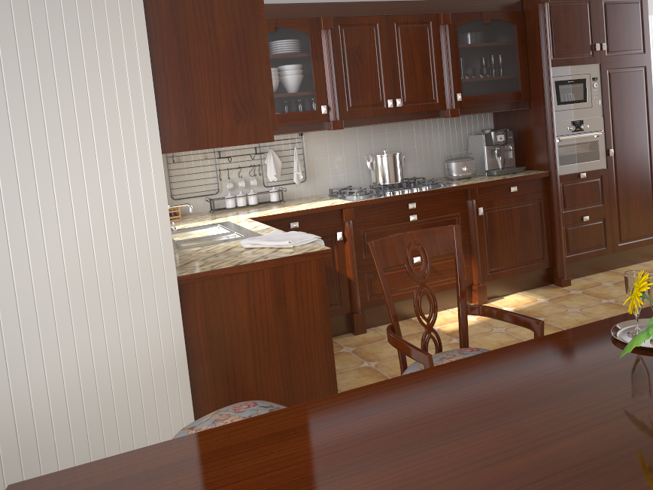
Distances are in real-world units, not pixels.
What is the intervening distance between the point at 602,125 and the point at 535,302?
1437 millimetres

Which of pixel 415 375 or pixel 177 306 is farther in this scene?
pixel 177 306

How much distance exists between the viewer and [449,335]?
3944 millimetres

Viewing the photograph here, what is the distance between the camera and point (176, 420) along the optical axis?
2.41 metres

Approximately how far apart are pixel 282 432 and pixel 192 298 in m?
1.28

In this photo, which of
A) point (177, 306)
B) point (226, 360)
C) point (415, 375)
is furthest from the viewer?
point (226, 360)

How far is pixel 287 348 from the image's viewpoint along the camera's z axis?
2644 mm

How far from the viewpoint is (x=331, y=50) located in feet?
13.0

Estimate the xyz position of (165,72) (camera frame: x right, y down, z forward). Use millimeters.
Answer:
(-574, -614, 2342)

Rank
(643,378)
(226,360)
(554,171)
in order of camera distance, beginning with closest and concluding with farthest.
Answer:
(643,378)
(226,360)
(554,171)

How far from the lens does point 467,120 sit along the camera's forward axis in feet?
16.2

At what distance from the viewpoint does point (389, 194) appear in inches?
163

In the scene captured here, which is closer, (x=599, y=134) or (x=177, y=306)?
(x=177, y=306)

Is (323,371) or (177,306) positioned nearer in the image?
(177,306)

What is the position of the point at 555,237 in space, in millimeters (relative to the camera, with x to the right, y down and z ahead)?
(1597, -52, 4614)

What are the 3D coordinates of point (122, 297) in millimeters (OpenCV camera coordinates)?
(-660, 168, 2202)

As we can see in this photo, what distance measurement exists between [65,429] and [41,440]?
79mm

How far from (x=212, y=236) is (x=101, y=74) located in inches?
49.7

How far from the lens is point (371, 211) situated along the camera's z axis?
410cm

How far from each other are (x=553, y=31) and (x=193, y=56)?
9.94ft

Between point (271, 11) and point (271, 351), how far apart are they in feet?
7.06

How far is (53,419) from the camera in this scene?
2.03m

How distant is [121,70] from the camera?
2152 mm
